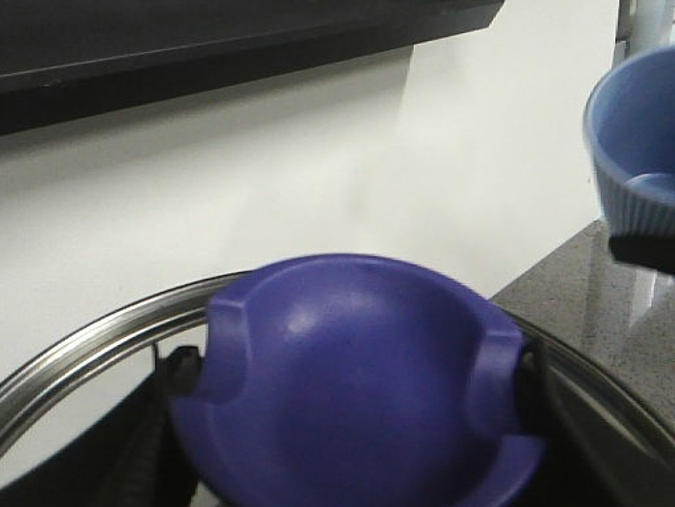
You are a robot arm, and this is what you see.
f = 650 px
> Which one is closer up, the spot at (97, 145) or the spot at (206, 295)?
the spot at (206, 295)
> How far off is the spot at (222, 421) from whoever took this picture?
9.9 centimeters
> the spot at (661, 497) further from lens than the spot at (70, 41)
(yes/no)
no
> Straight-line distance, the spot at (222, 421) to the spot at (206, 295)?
10.1 centimeters
